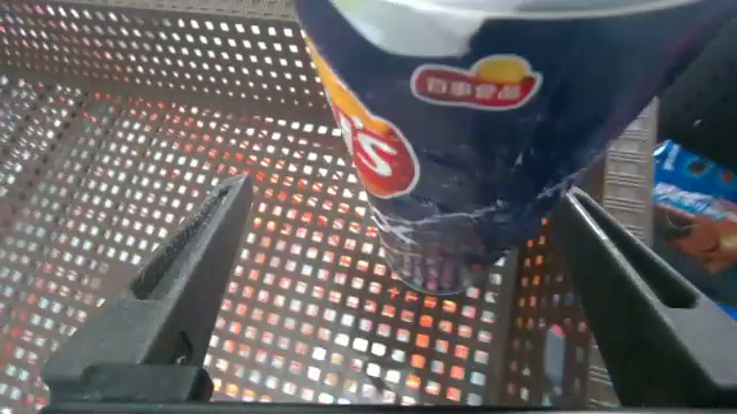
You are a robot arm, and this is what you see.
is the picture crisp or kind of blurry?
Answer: it's kind of blurry, with soft details on most things.
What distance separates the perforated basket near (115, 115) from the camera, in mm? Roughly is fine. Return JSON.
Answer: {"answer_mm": 303}
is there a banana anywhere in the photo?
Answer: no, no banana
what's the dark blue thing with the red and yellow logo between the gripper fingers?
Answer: it's a snack canister with lay's-style branding.
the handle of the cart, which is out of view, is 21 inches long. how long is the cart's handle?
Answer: 21 inches
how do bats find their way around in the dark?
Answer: most bats use echolocation, making calls and listening for the echoes.
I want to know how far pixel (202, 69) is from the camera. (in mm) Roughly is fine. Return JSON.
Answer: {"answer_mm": 264}
